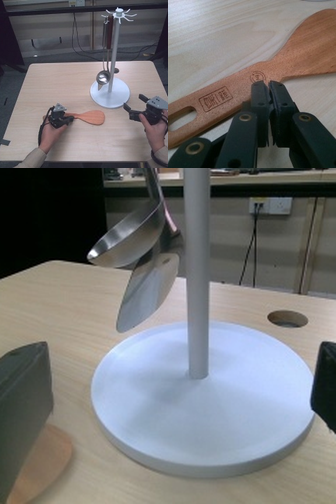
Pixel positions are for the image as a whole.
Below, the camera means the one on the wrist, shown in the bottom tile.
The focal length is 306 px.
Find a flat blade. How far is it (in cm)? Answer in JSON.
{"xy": [150, 290], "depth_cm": 27.4}
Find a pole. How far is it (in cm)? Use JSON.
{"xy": [196, 273], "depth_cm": 23.5}
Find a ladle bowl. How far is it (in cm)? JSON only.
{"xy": [129, 237], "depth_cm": 19.3}
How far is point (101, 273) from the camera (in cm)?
60.4
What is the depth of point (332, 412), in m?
0.089
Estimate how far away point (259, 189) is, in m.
0.977
